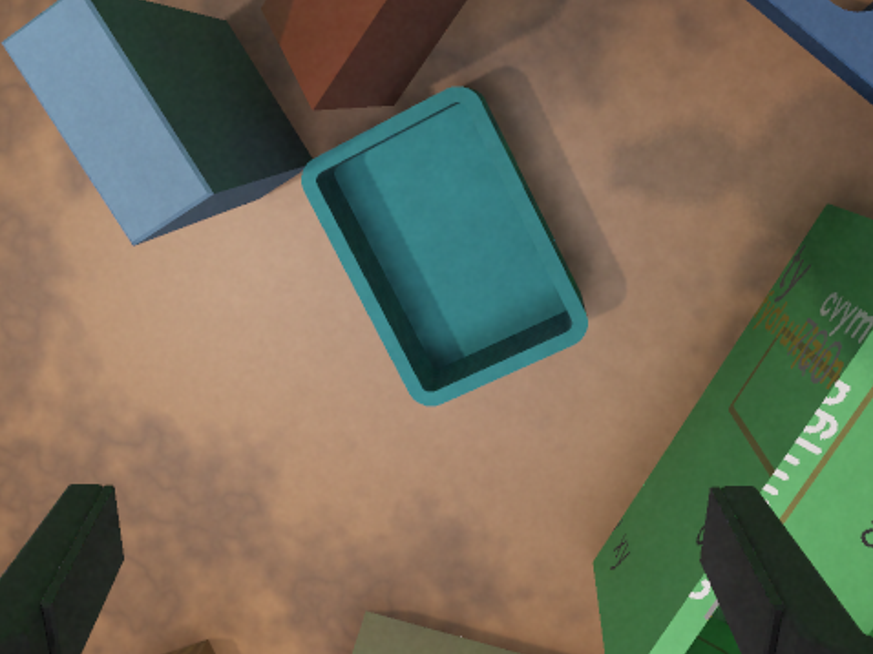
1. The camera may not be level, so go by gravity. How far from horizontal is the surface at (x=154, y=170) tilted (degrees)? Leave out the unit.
0
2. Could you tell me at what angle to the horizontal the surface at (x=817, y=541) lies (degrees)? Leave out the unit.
0
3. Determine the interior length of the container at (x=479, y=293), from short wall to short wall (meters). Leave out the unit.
0.07
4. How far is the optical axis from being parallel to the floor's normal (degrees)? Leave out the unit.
16
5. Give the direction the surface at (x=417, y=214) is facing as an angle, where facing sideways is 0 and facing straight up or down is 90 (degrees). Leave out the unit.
90
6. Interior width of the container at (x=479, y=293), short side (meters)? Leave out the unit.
0.04
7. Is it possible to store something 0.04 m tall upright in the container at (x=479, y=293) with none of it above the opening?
No.
